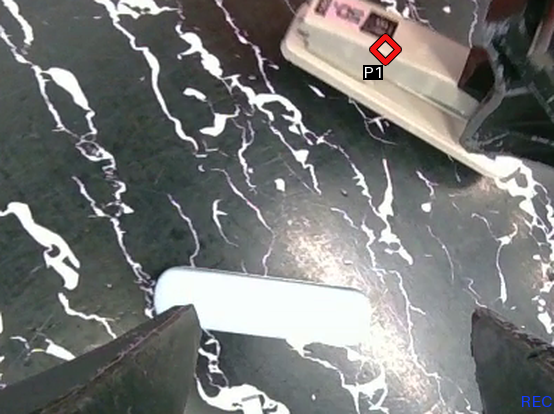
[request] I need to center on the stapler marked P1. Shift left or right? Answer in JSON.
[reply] {"estimate": "right"}
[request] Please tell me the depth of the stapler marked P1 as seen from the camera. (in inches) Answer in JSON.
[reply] {"estimate_in": 10.3}
